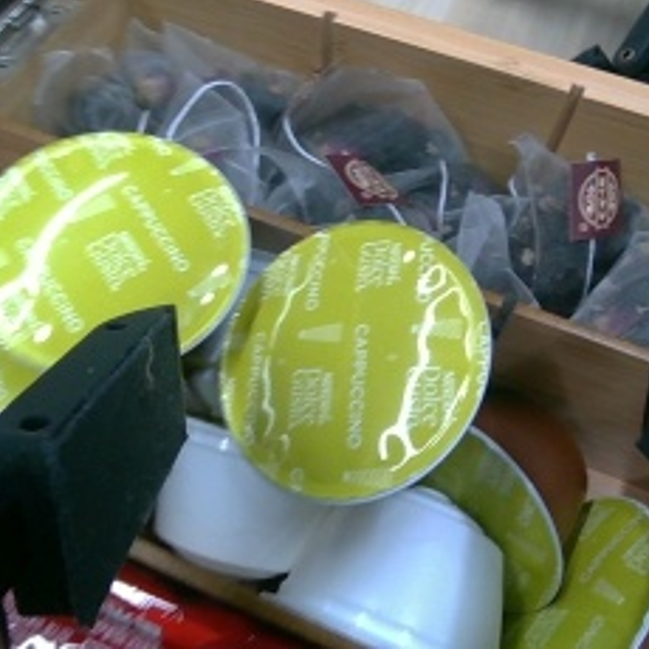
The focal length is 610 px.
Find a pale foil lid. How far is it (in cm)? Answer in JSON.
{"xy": [354, 368], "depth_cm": 11.1}
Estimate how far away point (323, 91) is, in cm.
17.0
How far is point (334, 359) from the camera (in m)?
0.113
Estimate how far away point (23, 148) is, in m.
0.149
